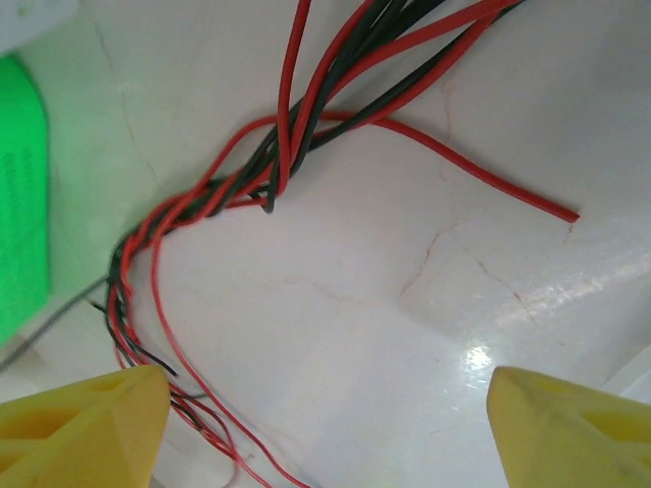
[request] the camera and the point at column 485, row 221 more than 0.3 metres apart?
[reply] No
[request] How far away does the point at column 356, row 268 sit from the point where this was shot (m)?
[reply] Approx. 0.174 metres
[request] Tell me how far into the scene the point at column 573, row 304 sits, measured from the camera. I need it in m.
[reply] Approx. 0.131 metres
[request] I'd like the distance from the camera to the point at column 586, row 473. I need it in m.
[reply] Approx. 0.061 metres
